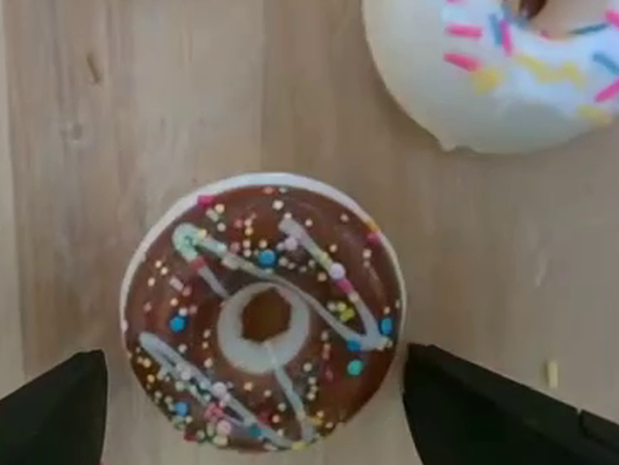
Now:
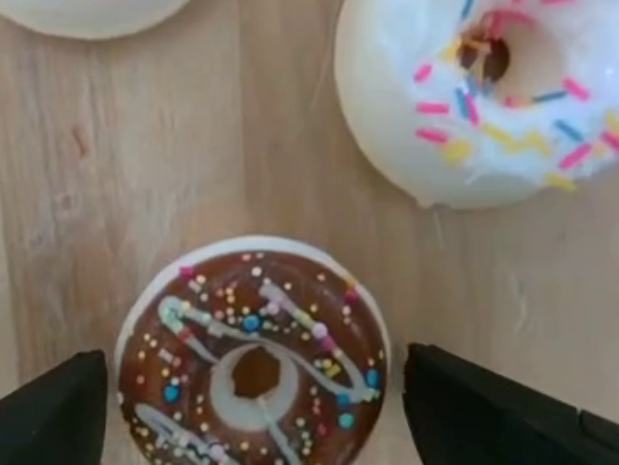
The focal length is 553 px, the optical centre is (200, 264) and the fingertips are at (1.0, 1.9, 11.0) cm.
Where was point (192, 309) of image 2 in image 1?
[207, 239]
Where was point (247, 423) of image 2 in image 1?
[252, 364]
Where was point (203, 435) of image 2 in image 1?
[206, 370]
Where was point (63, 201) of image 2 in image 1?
[74, 130]
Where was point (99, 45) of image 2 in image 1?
out of view
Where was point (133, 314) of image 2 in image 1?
[146, 240]
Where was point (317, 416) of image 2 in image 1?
[325, 361]
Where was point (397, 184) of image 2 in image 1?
[420, 124]
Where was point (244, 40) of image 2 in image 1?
out of view
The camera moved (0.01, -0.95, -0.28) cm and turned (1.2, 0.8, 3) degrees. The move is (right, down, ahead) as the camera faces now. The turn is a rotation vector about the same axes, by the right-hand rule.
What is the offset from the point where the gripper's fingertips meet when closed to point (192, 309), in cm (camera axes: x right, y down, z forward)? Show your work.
Match in image 1: (207, 239)
Lens distortion: small
With the camera's turn undone = (207, 239) rotated by (-1.2, -0.8, -3) degrees = (198, 250)
Disparity in y = 250 - 309 = -59 px
Pixels from centre = 250 - 264 = -14 px
Depth = (focal length * move down - pixels from centre * move ahead) / disparity = (553 * (-0.95) - (-14) * (-0.28)) / (-59) = (-525.35 - 3.92) / (-59) = -529.27 / (-59) = 9.0 cm
Right of the camera = (x - centre x) * depth / focal length = (192 - 200) * 9.0 / 553 = -0.1 cm
Down from the camera = (y - centre y) * depth / focal length = (309 - 264) * 9.0 / 553 = 0.7 cm
From the fingertips = (right, down, depth) - fingertips = (-0.1, 0.7, 9.0) - (1.0, 1.9, 11.0) = (-1.1, -1.2, -2.0) cm
Between the fingers? maybe
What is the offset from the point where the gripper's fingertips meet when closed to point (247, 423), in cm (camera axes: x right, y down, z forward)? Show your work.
Match in image 1: (252, 364)
Lens distortion: small
With the camera's turn undone = (252, 364) rotated by (-1.2, -0.8, -3) degrees = (250, 373)
Disparity in y = 373 - 423 = -50 px
Pixels from centre = 373 - 264 = 109 px
Depth = (focal length * move down - pixels from centre * move ahead) / disparity = (553 * (-0.95) - 109 * (-0.28)) / (-50) = (-525.35 - (-30.52)) / (-50) = -494.83 / (-50) = 9.9 cm
Right of the camera = (x - centre x) * depth / focal length = (247 - 200) * 9.9 / 553 = 0.8 cm
Down from the camera = (y - centre y) * depth / focal length = (423 - 264) * 9.9 / 553 = 2.8 cm
From the fingertips = (right, down, depth) - fingertips = (0.8, 2.8, 9.9) - (1.0, 1.9, 11.0) = (-0.2, 0.9, -1.1) cm
Between the fingers? yes
